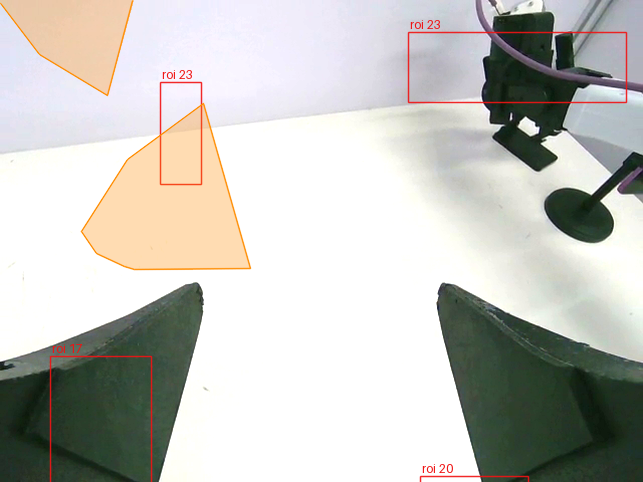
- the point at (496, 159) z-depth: 0.727m.
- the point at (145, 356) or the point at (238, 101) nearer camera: The point at (145, 356).
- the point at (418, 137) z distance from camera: 0.734m.
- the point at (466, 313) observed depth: 0.121m.
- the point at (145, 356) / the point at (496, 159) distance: 0.749m.
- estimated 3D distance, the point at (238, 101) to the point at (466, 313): 0.623m.
